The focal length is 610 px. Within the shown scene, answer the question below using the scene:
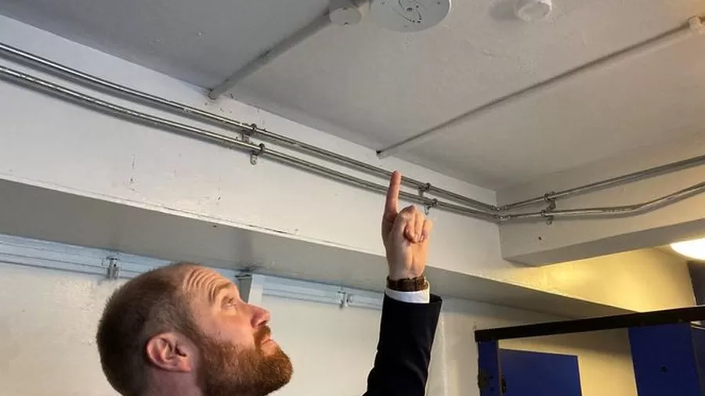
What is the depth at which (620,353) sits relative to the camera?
2.92m

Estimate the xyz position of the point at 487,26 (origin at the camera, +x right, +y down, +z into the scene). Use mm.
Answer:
(266, -339, 1207)

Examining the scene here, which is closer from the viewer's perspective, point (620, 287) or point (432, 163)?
point (432, 163)

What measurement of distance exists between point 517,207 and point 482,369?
635mm

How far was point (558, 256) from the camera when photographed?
2.02 m

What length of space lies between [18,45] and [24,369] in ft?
2.27

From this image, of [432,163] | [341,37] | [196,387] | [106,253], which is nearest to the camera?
[196,387]

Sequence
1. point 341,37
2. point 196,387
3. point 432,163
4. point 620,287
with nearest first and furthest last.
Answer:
1. point 196,387
2. point 341,37
3. point 432,163
4. point 620,287

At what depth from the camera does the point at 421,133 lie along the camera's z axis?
1662 millimetres

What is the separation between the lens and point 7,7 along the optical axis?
3.73 feet

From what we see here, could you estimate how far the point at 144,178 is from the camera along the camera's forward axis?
126 centimetres

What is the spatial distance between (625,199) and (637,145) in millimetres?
164

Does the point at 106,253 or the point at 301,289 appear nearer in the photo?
the point at 106,253

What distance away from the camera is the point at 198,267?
99 cm

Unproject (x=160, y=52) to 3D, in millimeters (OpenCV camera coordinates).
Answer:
(-404, -305, 1287)

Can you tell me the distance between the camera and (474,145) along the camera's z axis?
1750 mm

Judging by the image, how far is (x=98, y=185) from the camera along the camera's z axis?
119cm

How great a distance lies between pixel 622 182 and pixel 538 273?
481 millimetres

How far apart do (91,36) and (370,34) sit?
21.9 inches

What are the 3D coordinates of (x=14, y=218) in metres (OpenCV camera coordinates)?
(-0.70, 0.04, 1.28)

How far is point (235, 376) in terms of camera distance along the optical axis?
0.87 m

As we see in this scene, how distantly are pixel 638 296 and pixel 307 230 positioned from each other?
191 centimetres

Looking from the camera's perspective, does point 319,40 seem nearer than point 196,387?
No
